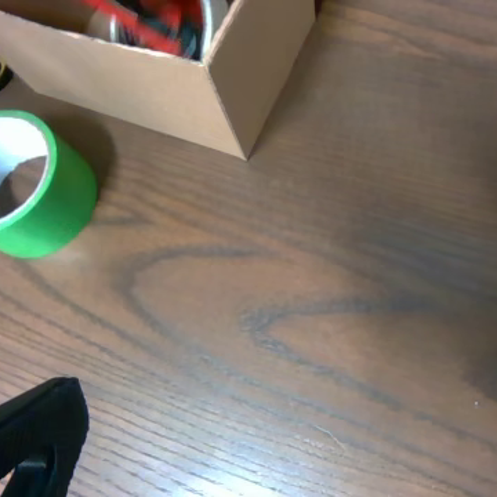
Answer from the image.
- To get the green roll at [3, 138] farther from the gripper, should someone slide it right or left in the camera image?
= left
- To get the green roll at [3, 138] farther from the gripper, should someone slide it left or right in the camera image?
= left
